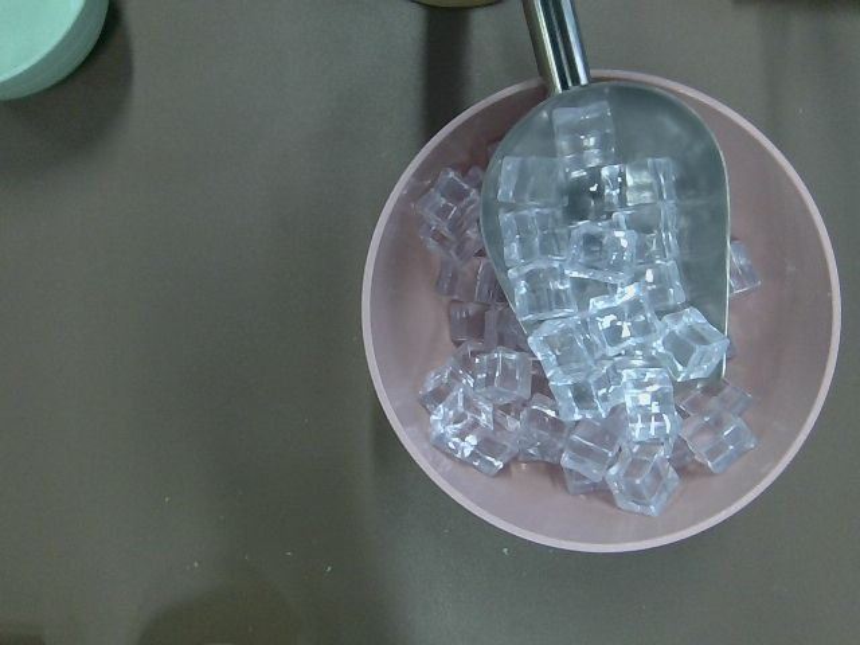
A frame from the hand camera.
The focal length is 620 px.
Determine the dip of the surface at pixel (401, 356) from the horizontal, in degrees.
74 degrees
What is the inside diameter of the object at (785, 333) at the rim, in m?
0.192 meters
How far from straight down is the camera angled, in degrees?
2 degrees
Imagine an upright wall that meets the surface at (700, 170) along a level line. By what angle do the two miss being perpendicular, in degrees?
80 degrees
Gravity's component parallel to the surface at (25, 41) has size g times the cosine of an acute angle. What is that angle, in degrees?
88 degrees
